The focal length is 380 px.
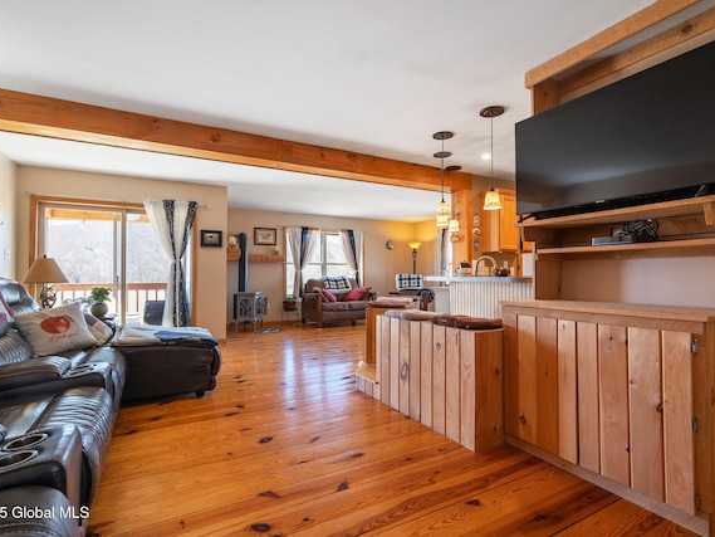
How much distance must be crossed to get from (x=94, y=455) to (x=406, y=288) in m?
7.83

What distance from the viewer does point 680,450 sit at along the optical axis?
1477 mm

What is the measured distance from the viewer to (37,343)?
2.58 metres

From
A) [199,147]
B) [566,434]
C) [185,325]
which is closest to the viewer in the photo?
[566,434]

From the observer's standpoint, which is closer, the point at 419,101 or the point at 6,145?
the point at 419,101

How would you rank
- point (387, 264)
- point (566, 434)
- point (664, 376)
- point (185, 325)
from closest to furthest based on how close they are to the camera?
point (664, 376) < point (566, 434) < point (185, 325) < point (387, 264)

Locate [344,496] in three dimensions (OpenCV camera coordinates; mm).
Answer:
(-57, 1048, 1743)

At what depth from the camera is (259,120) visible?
3348mm

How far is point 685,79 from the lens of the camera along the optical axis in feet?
5.38

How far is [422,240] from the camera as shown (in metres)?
9.81

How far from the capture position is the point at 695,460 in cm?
145

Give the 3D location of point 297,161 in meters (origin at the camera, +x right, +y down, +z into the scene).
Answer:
(-0.62, -1.10, 3.90)

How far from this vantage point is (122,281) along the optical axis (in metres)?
5.37

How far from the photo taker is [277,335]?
6487 mm

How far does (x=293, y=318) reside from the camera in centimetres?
818

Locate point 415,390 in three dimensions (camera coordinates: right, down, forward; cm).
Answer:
(41, 86, 265)

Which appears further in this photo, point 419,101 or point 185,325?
point 185,325

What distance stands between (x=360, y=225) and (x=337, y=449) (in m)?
7.27

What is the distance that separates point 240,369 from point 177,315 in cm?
182

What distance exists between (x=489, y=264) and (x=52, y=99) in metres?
4.60

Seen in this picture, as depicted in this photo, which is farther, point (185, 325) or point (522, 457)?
point (185, 325)

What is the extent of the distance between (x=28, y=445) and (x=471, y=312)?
123 inches

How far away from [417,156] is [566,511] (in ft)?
11.7
